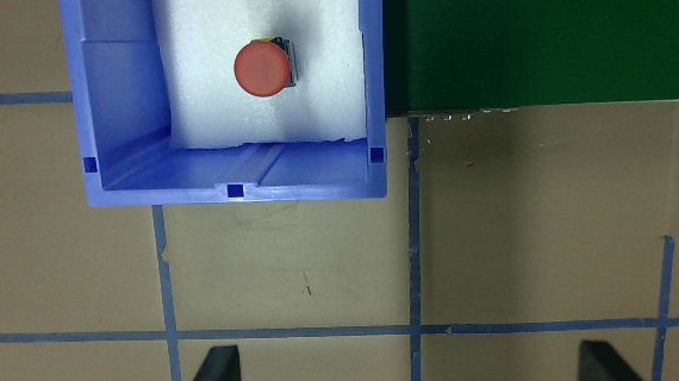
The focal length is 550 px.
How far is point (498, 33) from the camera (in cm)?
40.8
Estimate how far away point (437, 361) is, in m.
0.55
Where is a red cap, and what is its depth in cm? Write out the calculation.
Location: (261, 66)
Edges: (262, 41), (262, 97)
Span in pixels = 97 - 41 = 56 px
True span ≈ 3.8 cm
Depth = focal length * true span / span in pixels = 550 * 3.8 / 56 = 37.3 cm
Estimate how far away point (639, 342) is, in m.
0.54
